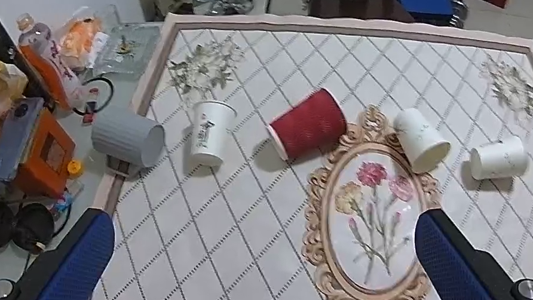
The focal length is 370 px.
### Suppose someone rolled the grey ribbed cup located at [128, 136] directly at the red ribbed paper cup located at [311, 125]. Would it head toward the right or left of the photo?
right

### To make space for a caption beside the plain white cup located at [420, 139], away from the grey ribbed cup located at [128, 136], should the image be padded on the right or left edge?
right

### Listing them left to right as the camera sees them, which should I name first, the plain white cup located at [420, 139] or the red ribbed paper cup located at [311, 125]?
the red ribbed paper cup

